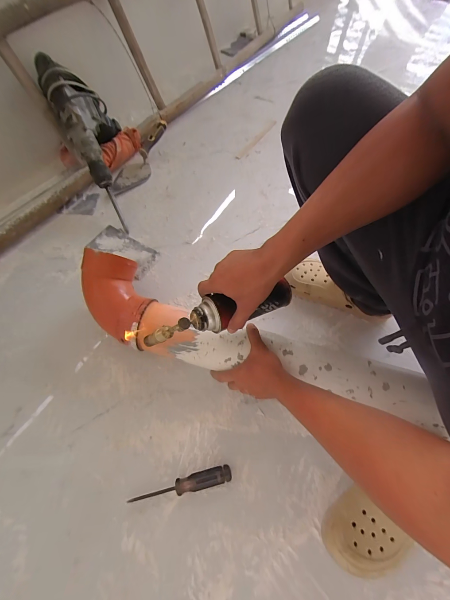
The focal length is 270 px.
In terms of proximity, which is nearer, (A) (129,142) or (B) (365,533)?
(B) (365,533)

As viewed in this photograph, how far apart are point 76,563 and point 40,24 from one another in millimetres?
1254

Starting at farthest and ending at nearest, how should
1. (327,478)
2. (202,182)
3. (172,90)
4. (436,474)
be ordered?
(172,90), (202,182), (327,478), (436,474)

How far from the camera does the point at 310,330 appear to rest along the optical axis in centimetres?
63.7

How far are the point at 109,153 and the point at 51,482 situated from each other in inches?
35.67

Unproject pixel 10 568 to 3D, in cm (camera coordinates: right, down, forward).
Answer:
(-35.6, 44.5, 44.0)

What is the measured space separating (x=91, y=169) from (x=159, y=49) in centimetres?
66.4

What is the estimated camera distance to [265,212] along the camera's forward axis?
82.5 centimetres

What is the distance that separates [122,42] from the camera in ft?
2.76

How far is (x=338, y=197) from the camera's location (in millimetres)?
328

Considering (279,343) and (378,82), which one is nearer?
(378,82)

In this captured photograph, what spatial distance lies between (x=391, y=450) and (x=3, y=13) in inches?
45.36

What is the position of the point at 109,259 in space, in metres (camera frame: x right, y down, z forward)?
(-0.242, -0.084, 0.556)

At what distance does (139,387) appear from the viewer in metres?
0.59

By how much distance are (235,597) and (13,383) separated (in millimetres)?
581

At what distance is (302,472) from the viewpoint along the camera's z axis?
505 mm

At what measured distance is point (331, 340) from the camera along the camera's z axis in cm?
63.9

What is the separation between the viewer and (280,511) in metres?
0.48

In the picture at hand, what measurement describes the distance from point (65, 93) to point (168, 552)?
108.7 centimetres

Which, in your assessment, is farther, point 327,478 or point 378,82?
point 327,478

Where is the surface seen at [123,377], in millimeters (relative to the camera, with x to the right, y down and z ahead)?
(-227, 173, 594)

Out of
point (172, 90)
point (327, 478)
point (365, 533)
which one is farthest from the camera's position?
point (172, 90)

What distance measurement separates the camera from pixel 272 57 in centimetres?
134.1
